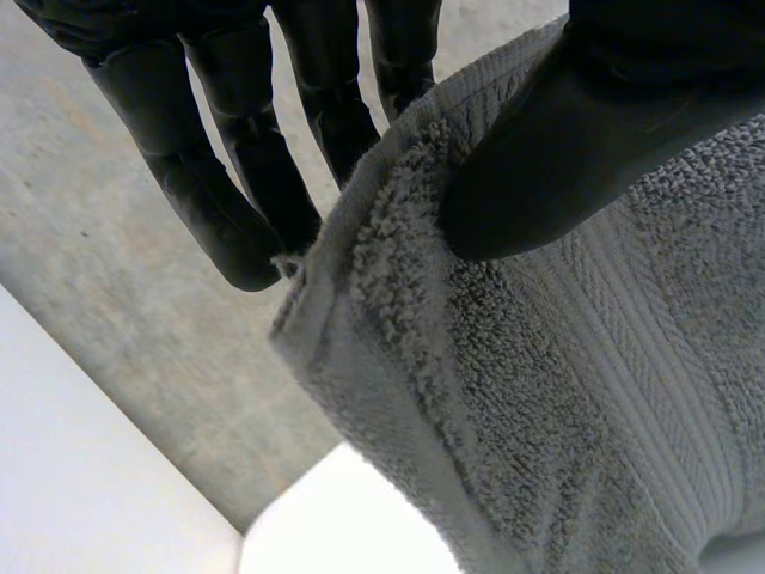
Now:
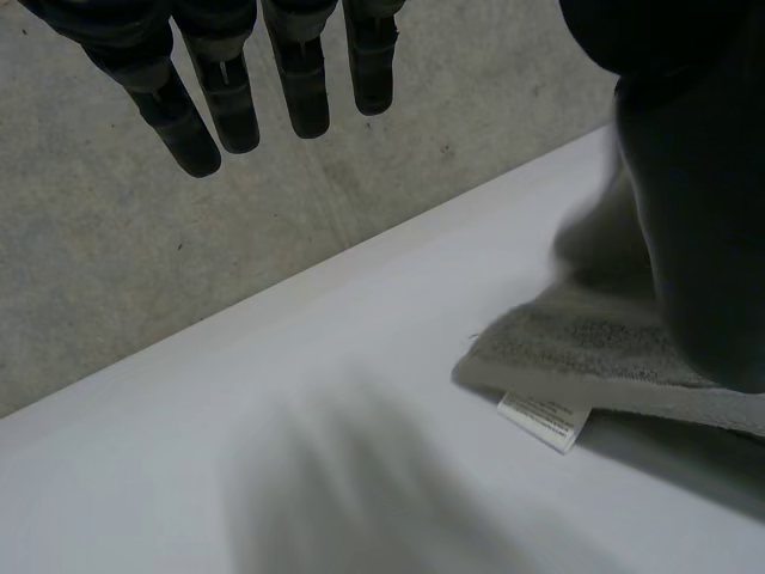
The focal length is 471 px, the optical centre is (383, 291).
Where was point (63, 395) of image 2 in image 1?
[325, 466]
